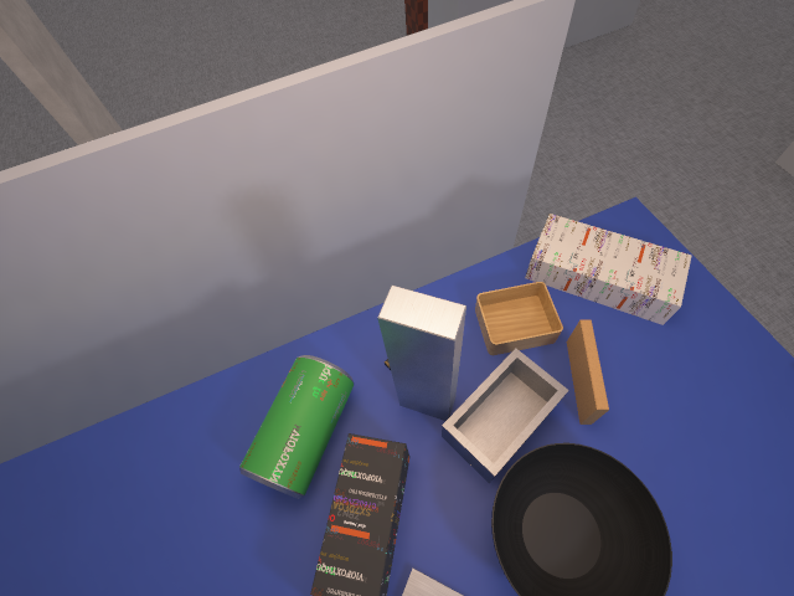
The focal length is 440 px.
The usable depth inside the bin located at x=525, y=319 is 2.9 cm.
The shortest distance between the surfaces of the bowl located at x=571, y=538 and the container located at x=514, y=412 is 0.6 cm.
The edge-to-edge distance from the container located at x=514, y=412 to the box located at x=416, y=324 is 0.5 cm.
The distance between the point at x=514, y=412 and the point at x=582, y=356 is 8.8 cm.
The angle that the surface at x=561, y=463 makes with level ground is 58 deg.
